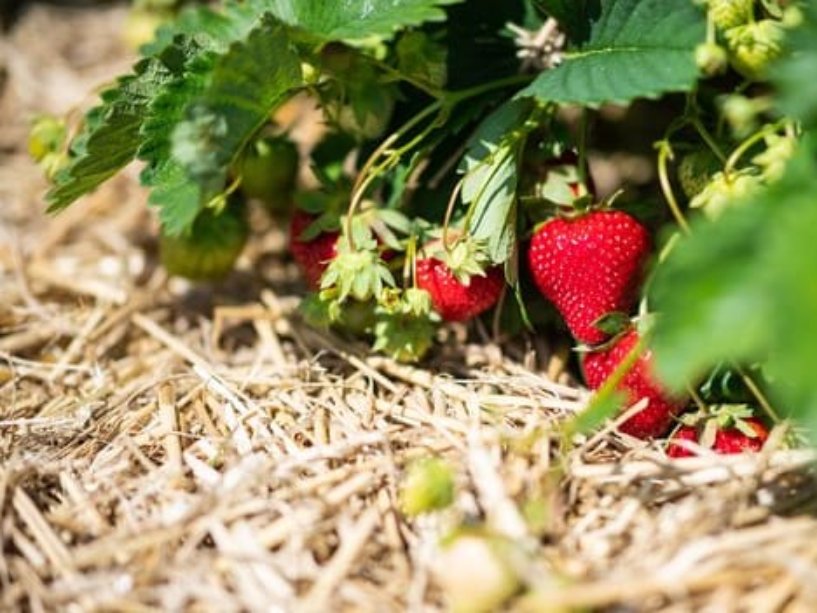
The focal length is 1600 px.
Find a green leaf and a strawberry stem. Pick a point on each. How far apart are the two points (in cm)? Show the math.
Green leaf: at (159, 135), depth ≈ 46.7 cm
Strawberry stem: at (667, 184), depth ≈ 43.7 cm
Difference across the image ≈ 14.6 cm
Depth difference = 46.7 − 43.7 = 3.0 cm
Distance = √(difference across the image² + depth difference²) = √(14.6² + 3.0²) = 14.9 cm
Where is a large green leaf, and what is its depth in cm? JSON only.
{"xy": [805, 296], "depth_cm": 35.4}
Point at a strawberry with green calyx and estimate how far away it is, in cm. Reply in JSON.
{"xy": [589, 268], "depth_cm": 46.5}
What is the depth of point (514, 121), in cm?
48.1
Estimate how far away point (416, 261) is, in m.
0.488
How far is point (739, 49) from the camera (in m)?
0.444
